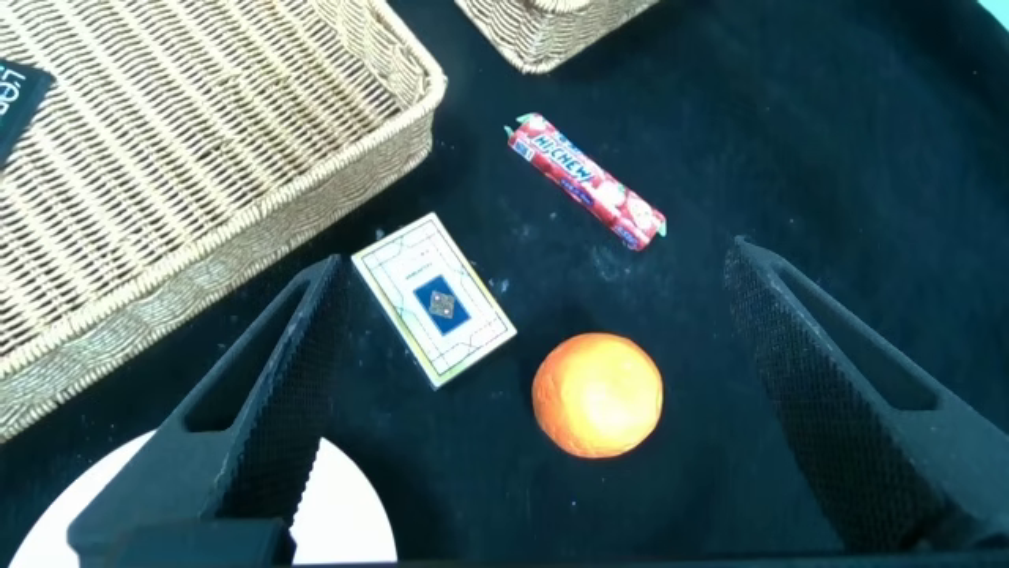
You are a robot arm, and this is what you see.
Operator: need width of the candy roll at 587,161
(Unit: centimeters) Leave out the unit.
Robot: 3.0
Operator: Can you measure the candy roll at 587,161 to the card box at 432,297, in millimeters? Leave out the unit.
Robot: 150
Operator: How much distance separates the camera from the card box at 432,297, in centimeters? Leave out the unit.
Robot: 31.1
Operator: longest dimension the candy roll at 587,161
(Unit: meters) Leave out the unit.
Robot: 0.125
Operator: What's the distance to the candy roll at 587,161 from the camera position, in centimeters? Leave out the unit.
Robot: 36.3
